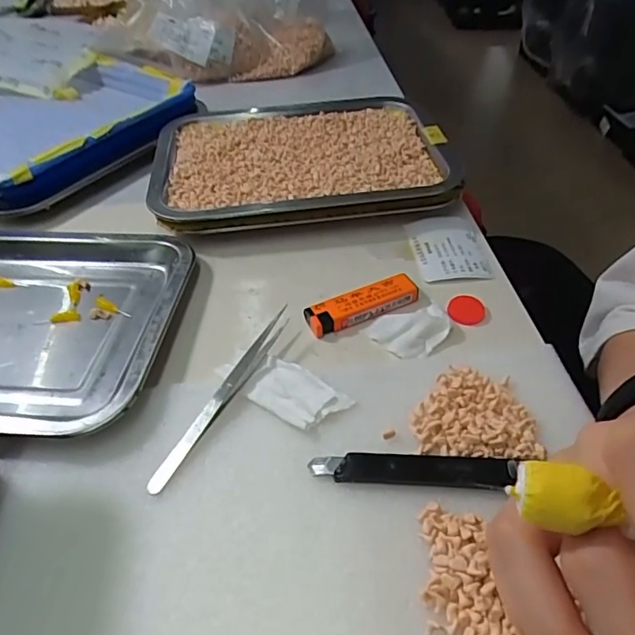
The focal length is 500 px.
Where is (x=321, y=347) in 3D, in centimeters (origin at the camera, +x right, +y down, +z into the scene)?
(0.3, 2.0, 33.2)

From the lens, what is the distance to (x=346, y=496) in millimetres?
255

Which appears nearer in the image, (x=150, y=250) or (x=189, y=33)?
(x=150, y=250)

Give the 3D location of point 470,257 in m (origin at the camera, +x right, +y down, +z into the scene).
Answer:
(0.118, -0.046, 0.385)

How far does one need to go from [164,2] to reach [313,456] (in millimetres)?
614

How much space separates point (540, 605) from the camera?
0.12 metres

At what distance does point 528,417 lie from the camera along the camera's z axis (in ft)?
0.92

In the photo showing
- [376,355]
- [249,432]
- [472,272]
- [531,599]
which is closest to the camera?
[531,599]

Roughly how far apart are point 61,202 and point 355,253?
0.870ft

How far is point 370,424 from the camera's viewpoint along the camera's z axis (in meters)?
0.28

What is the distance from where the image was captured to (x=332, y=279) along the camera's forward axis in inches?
15.02

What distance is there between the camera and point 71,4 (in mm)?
832

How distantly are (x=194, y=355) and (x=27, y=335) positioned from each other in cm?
12.1

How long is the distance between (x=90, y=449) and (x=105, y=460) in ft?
0.04

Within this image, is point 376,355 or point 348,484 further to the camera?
point 376,355

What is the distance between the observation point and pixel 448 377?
297 mm

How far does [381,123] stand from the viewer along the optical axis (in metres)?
0.49

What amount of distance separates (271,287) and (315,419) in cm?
12.4

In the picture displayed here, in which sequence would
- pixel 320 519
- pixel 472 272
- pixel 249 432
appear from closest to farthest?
pixel 320 519, pixel 249 432, pixel 472 272

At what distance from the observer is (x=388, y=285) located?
35.3 cm

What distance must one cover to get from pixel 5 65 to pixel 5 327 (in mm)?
411

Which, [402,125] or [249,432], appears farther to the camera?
[402,125]

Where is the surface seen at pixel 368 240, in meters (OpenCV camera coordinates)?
(0.042, -0.063, 0.409)
